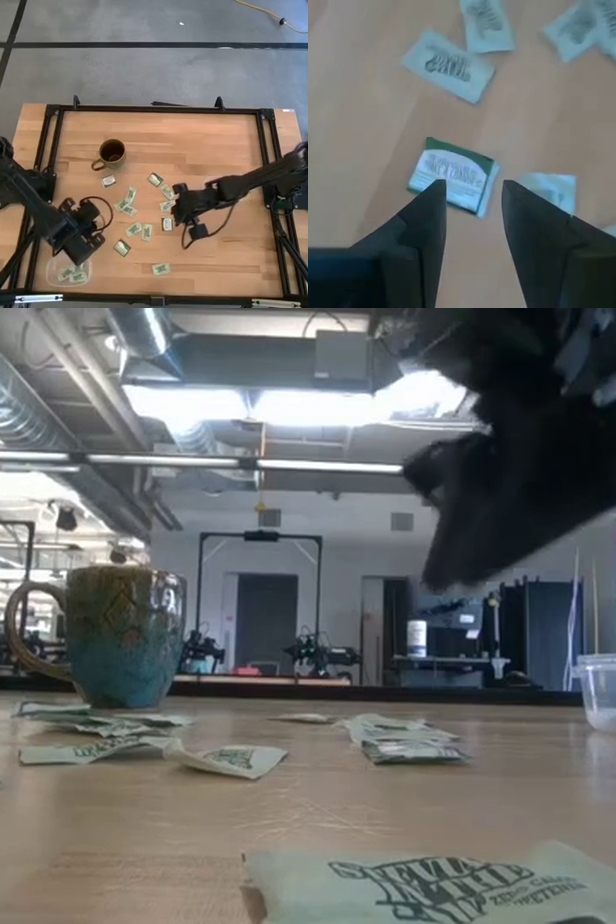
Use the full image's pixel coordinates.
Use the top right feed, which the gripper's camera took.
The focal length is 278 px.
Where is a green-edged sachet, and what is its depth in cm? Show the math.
Position in the image: (453, 174)
Edges: (418, 162), (491, 190)
Apparent size = √((491 − 418)² + (190 − 162)²) = 78 px
Actual size ≈ 5.2 cm
Distance from the camera = focal length × actual size ÷ apparent size = 278 × 5.2 ÷ 78 = 18.5 cm
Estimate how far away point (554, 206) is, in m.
0.081
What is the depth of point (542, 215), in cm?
7.5
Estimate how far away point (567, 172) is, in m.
0.190
